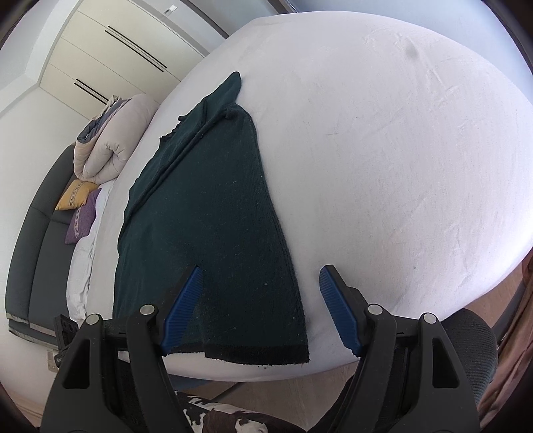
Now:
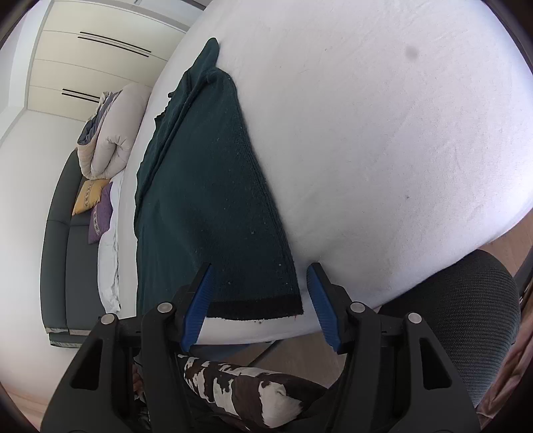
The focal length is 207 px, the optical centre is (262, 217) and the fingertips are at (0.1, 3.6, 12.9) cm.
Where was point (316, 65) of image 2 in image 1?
[346, 132]
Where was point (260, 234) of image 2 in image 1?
[273, 286]
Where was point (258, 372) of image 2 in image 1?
[233, 409]
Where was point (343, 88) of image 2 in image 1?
[370, 162]
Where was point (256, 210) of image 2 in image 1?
[272, 264]
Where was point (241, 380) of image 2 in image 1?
[214, 415]
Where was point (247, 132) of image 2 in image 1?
[266, 182]
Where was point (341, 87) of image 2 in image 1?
[369, 160]
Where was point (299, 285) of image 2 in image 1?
[308, 336]
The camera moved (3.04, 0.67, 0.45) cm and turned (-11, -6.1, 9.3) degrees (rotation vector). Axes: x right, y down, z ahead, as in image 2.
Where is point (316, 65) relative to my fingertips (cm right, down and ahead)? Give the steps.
Same point in image 1: (346, 132)
Lens distortion: noticeable, but triangulation still works here
Corrected for the turn = (346, 132) rotated by (11, 6.1, -9.3) degrees = (363, 58)
Parallax in x = 363 - 316 = 47 px
Pixels from centre = 363 - 262 = 101 px
Depth = (focal length · move right - pixels from centre · move ahead) / parallax = (207 · 3.04 - 101 · 0.45) / 47 = (629.28 - 45.45) / 47 = 583.83 / 47 = 12.4 cm
Right of the camera ≈ 4.2 cm
Down from the camera ≈ -11.7 cm
Offset = (right, down, depth) - fingertips = (4.2, -11.7, 12.4) - (0.1, 3.6, 12.9) = (4.1, -15.3, -0.5) cm
Would closing now pinch that exact spot? no
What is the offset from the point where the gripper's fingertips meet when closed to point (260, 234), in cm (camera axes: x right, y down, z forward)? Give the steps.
Same point in image 1: (273, 286)
Lens distortion: small
Corrected for the turn = (273, 286) rotated by (11, 6.1, -9.3) degrees = (302, 240)
Parallax in x = 302 - 260 = 42 px
Pixels from centre = 302 - 262 = 40 px
Depth = (focal length · move right - pixels from centre · move ahead) / parallax = (207 · 3.04 - 40 · 0.45) / 42 = (629.28 - 18) / 42 = 611.28 / 42 = 14.6 cm
Right of the camera = (x - centre x) · depth / focal length = (260 - 262) · 14.6 / 207 = -0.1 cm
Down from the camera = (y - centre y) · depth / focal length = (234 - 217) · 14.6 / 207 = 1.2 cm
Offset = (right, down, depth) - fingertips = (-0.1, 1.2, 14.6) - (0.1, 3.6, 12.9) = (-0.2, -2.4, 1.7) cm
Would closing now pinch that exact spot? no
